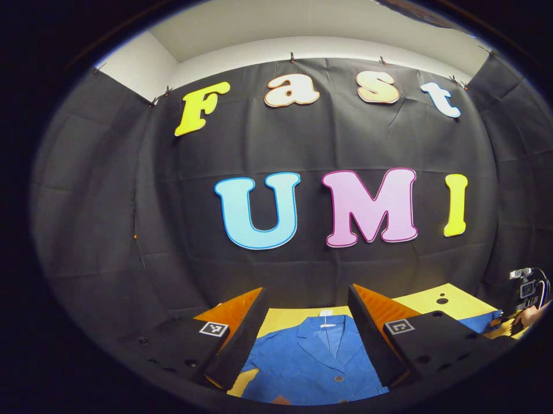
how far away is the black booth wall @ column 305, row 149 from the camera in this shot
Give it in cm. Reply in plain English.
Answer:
Roughly 64.8cm from the viewpoint.
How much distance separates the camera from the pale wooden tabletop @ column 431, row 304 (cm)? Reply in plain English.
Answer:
The pale wooden tabletop @ column 431, row 304 sits about 44.0cm away.
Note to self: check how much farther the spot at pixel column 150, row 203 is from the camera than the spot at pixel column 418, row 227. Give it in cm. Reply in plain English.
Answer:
It's 21.7cm farther away.
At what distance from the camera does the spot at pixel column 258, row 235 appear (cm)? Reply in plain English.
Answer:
About 69.8cm.
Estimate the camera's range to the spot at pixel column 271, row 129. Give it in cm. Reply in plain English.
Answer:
Roughly 69.0cm.
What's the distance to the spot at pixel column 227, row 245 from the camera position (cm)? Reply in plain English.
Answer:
Roughly 73.4cm.
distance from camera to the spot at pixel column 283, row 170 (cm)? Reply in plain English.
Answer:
It's about 67.9cm away.
